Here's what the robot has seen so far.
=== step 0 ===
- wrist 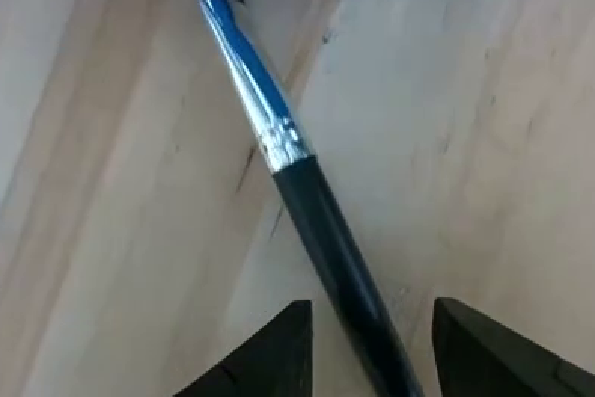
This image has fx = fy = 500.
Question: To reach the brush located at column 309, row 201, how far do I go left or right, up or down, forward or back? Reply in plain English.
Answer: 1.6 cm to the left, 2.5 cm up and 1.5 cm forward, relative to the hand.

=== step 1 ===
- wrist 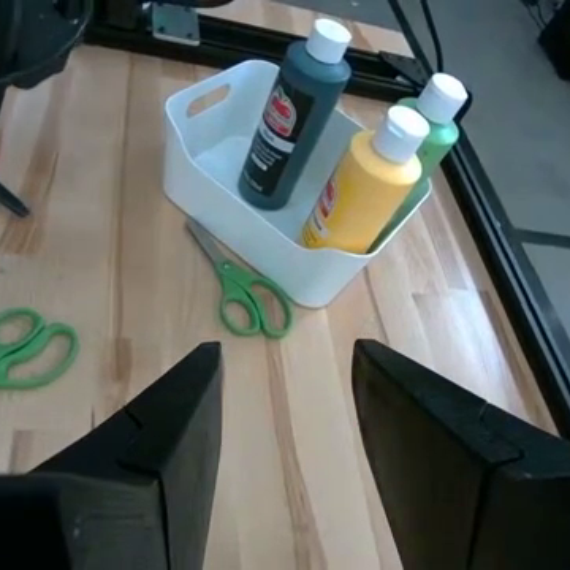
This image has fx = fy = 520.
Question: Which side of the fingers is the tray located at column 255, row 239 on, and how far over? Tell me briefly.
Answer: 0.4 cm to the left, roughly.

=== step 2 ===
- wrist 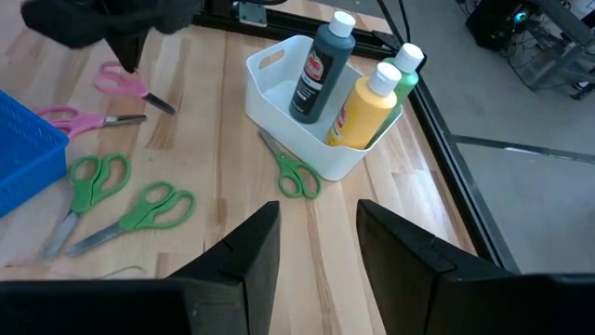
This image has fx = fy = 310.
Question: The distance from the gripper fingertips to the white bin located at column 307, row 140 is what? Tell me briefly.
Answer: roughly 28.1 cm

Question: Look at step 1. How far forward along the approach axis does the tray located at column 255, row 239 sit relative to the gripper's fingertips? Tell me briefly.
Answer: 28.6 cm forward.

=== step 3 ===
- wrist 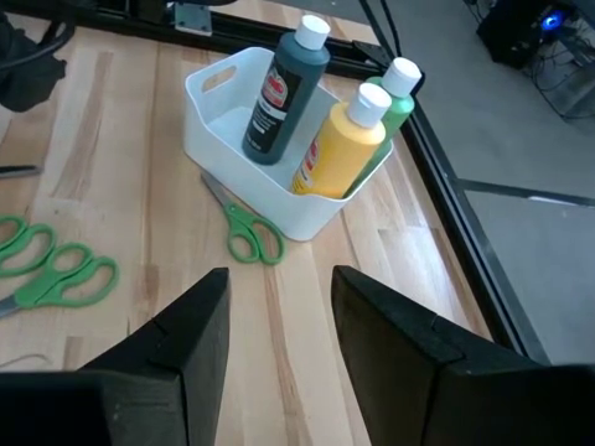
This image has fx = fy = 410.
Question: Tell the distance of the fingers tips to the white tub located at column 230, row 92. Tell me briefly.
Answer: Estimated at 39.7 cm.

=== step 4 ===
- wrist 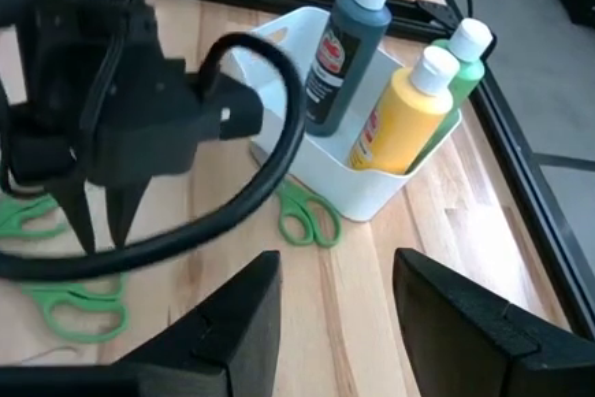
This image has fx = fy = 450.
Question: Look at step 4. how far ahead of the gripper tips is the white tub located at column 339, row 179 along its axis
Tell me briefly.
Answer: 26.9 cm ahead.

